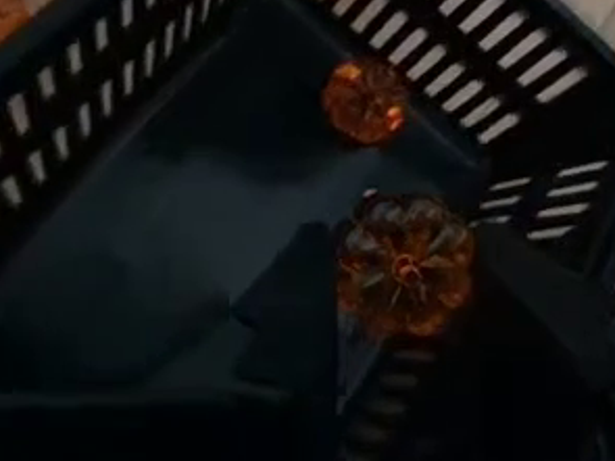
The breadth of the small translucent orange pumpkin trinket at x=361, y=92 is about 22 mm.
